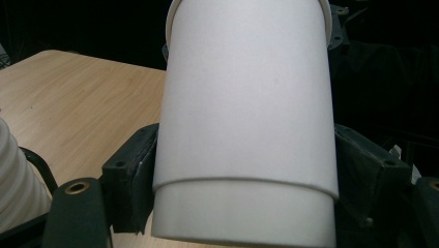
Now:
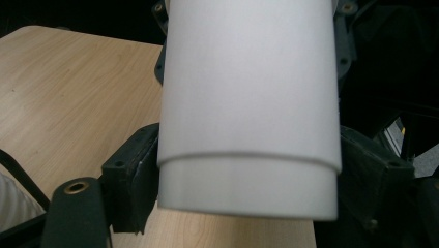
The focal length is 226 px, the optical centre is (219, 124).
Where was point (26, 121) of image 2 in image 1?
[42, 136]
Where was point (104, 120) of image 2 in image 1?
[114, 137]
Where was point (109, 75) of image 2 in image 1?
[120, 97]
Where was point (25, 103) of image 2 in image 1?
[41, 119]
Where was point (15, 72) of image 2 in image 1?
[33, 91]
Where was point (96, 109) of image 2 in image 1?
[108, 127]
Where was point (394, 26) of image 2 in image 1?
[379, 62]
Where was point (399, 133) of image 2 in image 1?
hidden
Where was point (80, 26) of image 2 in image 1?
[89, 51]
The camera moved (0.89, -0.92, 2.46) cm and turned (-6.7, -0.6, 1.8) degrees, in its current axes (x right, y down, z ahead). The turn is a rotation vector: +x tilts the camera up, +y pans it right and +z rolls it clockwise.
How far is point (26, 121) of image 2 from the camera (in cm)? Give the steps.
Same point in image 1: (42, 136)
Lens distortion: small
Without the rotation = (42, 136) rotated by (6.7, 0.6, -1.8) degrees = (46, 115)
Parallax in x = 46 - 26 = 20 px
Pixels from centre = 46 - 219 = -173 px
Depth = (focal length × move right - pixels from centre × move ahead) / parallax = (226 × 0.89 - (-173) × 2.46) / 20 = (201.14 - (-425.58)) / 20 = 626.72 / 20 = 31.3 cm
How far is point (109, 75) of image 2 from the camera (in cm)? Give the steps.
Same point in image 1: (120, 97)
Lens distortion: small
Without the rotation = (120, 97) rotated by (6.7, 0.6, -1.8) degrees = (120, 73)
Parallax in x = 120 - 109 = 11 px
Pixels from centre = 120 - 219 = -99 px
Depth = (focal length × move right - pixels from centre × move ahead) / parallax = (226 × 0.89 - (-99) × 2.46) / 11 = (201.14 - (-243.54)) / 11 = 444.68 / 11 = 40.4 cm
